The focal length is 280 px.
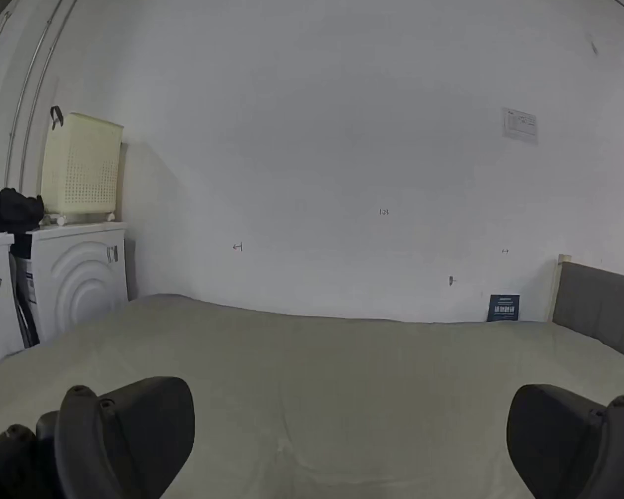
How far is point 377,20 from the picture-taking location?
1.071m

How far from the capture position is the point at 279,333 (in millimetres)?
982

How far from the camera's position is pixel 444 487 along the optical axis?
12.41 inches

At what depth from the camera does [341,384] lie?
66.0 cm

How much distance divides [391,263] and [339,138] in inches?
23.73

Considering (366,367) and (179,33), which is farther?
(179,33)

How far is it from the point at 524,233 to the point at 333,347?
1.051m

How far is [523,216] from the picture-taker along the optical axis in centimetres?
108.4

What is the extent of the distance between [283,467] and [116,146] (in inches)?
60.90

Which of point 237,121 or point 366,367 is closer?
point 366,367

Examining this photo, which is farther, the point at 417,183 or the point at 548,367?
the point at 417,183

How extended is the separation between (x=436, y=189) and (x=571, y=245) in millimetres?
850

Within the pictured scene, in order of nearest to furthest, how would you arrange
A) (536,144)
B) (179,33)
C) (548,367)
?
(548,367), (536,144), (179,33)

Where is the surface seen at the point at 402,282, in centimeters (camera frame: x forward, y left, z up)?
(119.9, -39.8, -14.7)

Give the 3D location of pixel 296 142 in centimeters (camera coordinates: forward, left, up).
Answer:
(119.6, 7.7, 47.1)

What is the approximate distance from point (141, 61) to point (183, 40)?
0.301 metres

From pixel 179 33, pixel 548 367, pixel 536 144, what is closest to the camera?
pixel 548 367

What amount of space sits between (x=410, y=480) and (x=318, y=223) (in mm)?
1017

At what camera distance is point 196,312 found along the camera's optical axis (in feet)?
3.620

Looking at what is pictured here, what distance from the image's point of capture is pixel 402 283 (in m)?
1.199

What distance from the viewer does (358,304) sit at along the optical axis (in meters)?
1.233

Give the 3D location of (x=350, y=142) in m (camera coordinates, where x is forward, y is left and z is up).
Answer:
(1.164, -0.157, 0.469)

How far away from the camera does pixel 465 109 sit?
1.072 metres
